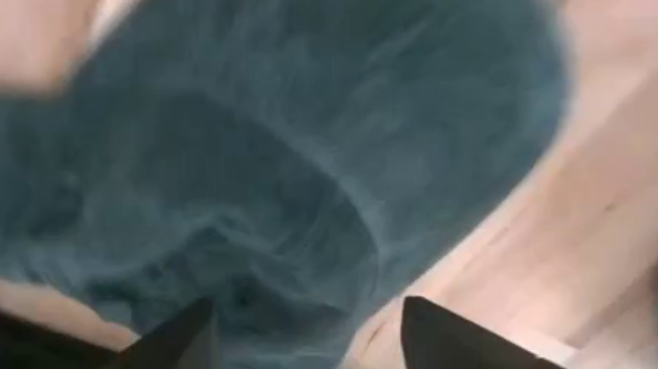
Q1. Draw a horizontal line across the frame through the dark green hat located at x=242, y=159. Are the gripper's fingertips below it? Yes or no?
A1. Yes

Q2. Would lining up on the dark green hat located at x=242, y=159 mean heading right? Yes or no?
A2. No

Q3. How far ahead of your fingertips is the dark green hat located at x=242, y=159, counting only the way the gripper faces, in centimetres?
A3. 5.1 cm

